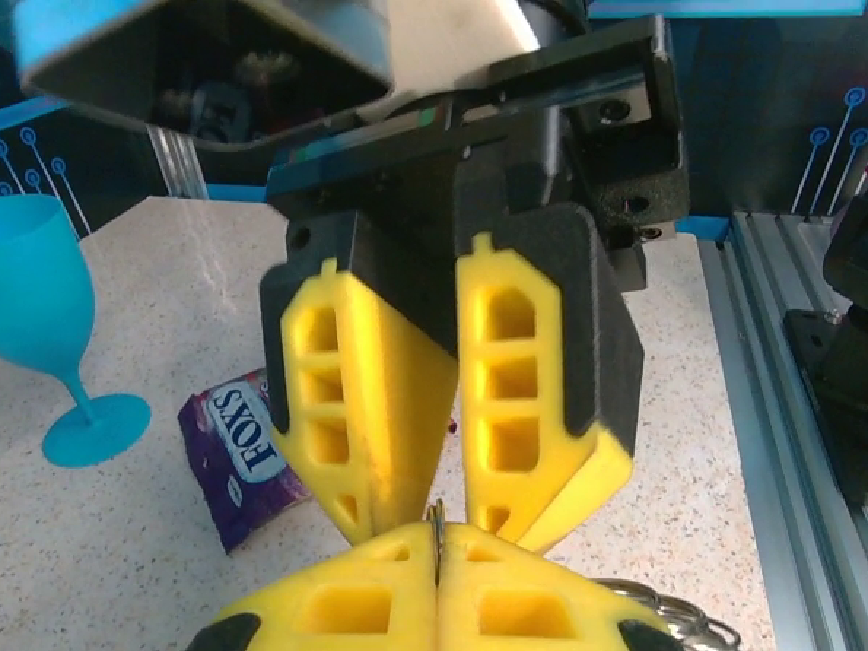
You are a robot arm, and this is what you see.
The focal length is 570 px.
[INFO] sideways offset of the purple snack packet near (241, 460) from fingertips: left 4.9 in
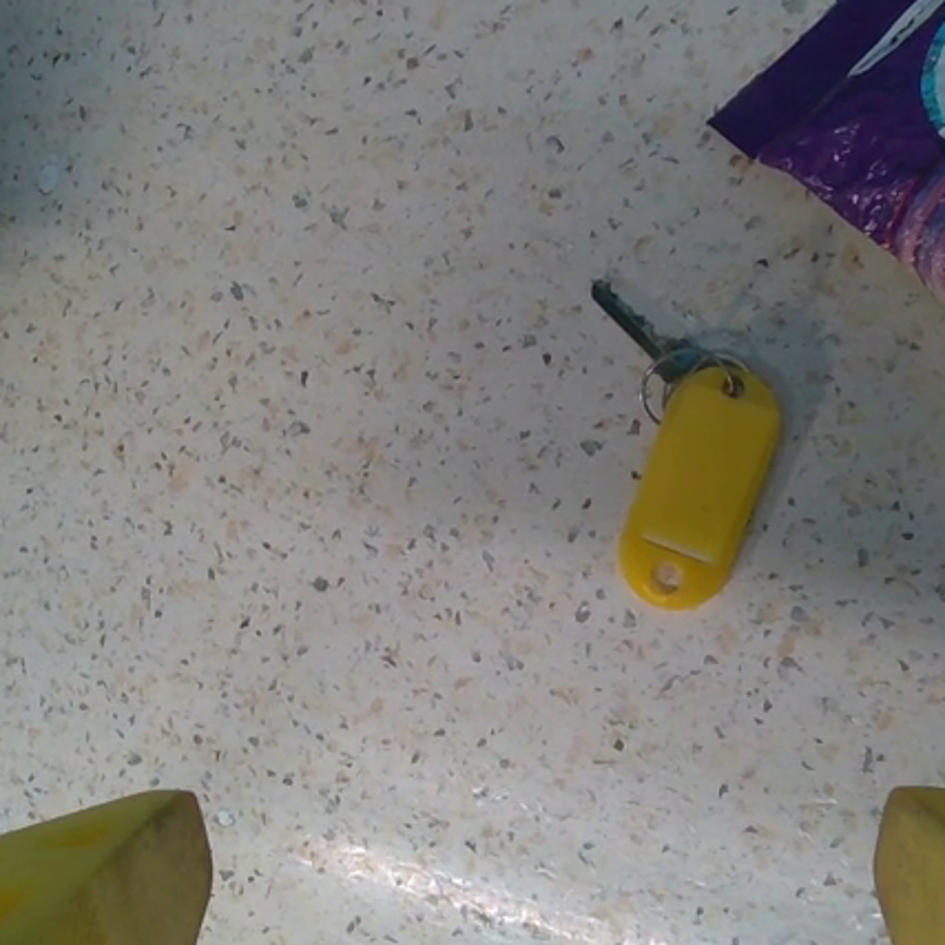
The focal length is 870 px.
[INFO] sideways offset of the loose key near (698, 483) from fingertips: right 1.2 in
